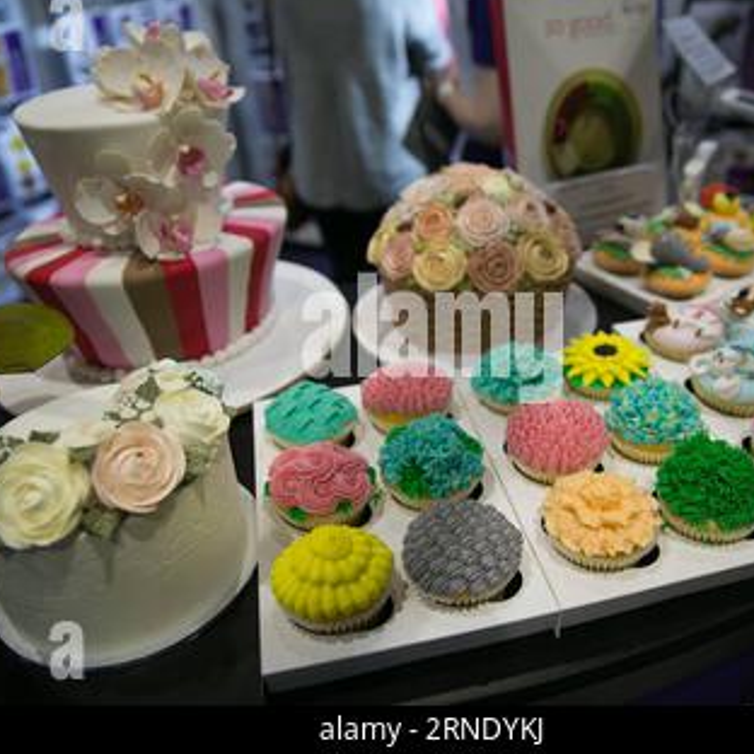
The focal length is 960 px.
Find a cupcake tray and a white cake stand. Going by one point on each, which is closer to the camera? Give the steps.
Cupcake tray: pixel (653, 569), depth ≈ 60.6 cm
White cake stand: pixel (245, 368), depth ≈ 80.9 cm
Depths: 60.6 < 80.9
Closer to the camera: cupcake tray
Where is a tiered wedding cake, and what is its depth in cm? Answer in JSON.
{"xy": [148, 209], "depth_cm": 73.4}
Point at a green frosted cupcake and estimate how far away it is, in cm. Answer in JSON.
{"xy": [711, 491], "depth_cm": 62.2}
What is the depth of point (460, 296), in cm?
78.5
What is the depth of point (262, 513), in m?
0.661
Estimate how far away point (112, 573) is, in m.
0.555
